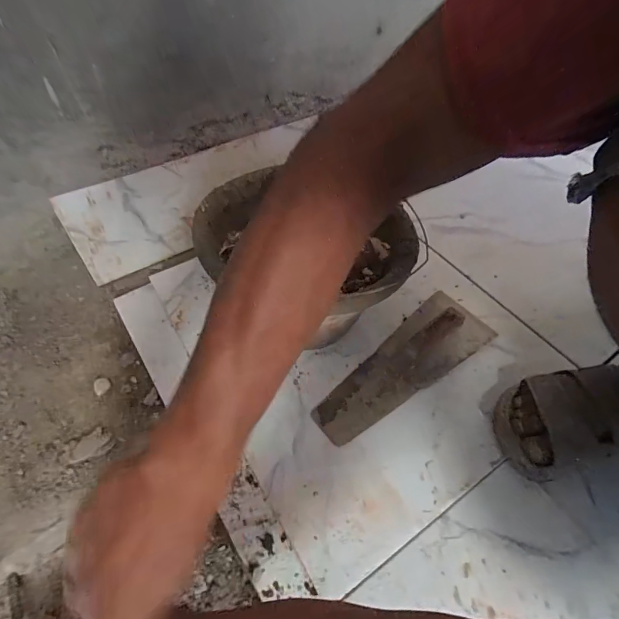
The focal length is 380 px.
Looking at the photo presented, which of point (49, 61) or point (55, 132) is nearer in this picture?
point (49, 61)

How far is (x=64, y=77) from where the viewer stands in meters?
0.48

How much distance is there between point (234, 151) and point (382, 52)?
35.3cm

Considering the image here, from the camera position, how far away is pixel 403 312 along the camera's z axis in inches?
22.72

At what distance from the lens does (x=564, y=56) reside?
209mm

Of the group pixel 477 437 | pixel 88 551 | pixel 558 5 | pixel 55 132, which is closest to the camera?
pixel 558 5

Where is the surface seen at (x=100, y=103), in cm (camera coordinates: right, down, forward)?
(-29.2, -28.8, 53.2)

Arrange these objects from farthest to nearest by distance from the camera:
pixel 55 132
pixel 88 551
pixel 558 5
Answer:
pixel 55 132 → pixel 88 551 → pixel 558 5

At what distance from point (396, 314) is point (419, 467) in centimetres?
21.9

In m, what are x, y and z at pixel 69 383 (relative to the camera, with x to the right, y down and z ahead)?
(-0.337, 0.104, 0.535)

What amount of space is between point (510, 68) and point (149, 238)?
59.4cm

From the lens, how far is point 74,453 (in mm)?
463

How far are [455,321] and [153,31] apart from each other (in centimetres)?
56.5

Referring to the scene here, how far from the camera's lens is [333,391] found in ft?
1.59

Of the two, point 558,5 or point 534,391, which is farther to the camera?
point 534,391

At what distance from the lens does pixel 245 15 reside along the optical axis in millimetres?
592

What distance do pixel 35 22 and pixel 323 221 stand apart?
507 millimetres

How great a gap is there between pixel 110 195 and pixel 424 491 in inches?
24.28

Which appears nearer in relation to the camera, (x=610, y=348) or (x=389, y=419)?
(x=389, y=419)

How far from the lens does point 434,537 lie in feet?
1.32

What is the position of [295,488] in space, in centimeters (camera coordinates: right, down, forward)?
(-1.6, 20.1, 42.7)

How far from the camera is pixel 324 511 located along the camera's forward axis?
41.3 centimetres

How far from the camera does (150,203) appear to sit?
2.112 feet
